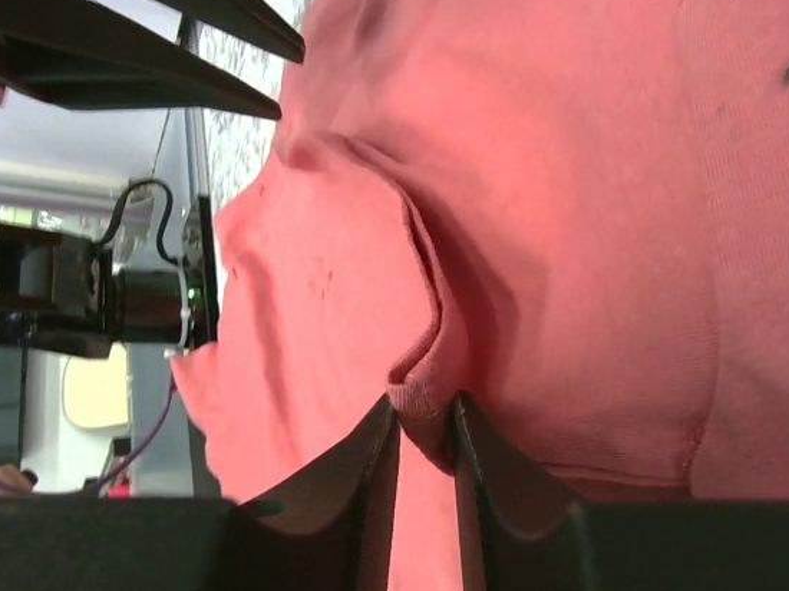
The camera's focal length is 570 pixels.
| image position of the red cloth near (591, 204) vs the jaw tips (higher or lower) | Higher. |
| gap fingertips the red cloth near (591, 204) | 0.065 m. |
